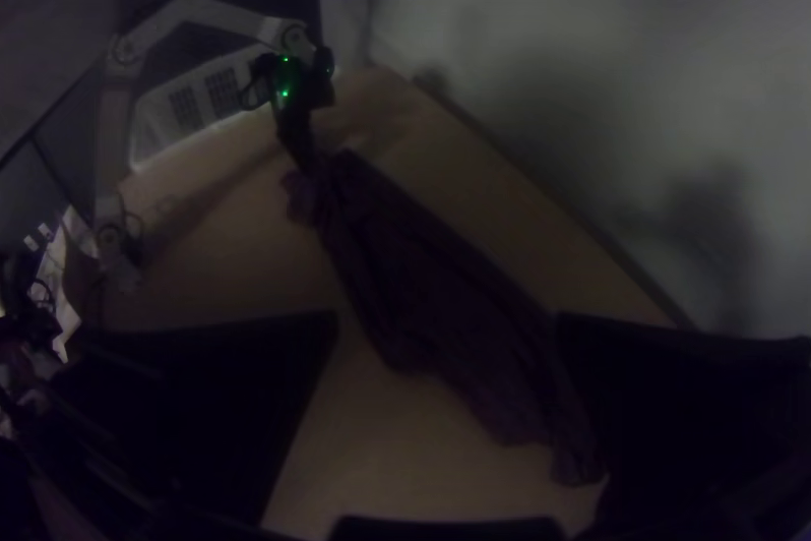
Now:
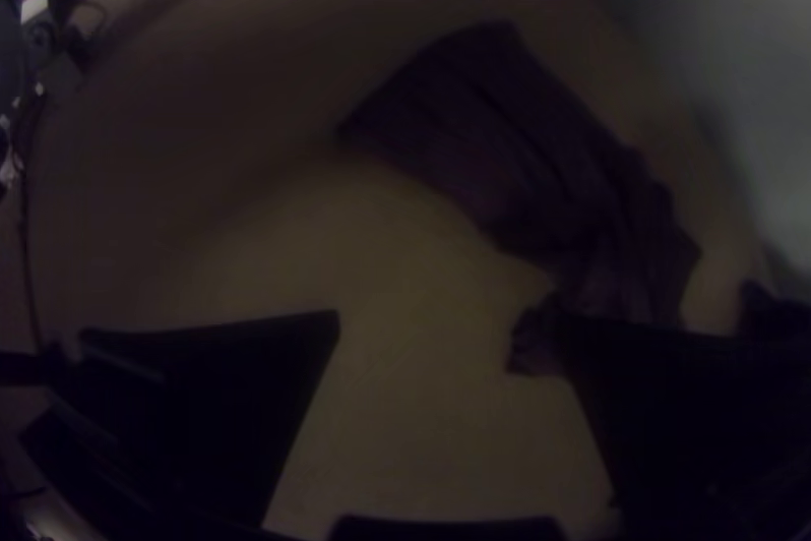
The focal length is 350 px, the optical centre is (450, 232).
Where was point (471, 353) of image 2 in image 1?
[442, 469]
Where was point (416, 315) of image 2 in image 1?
[406, 451]
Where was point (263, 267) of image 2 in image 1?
[313, 428]
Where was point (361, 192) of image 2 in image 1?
[366, 382]
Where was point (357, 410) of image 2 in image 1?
[376, 504]
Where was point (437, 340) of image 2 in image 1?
[420, 463]
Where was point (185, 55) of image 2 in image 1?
[229, 275]
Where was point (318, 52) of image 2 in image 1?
[325, 281]
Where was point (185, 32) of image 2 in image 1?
[223, 252]
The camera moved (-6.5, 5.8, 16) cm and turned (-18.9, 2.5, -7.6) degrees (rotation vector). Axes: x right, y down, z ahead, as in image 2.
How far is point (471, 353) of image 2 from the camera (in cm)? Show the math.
Match in image 1: (442, 469)
Lens distortion: too large to triangulate
Estimated depth ≈ 22.3 cm
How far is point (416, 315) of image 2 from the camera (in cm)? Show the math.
Match in image 1: (406, 451)
Lens distortion: too large to triangulate
Estimated depth ≈ 22.3 cm
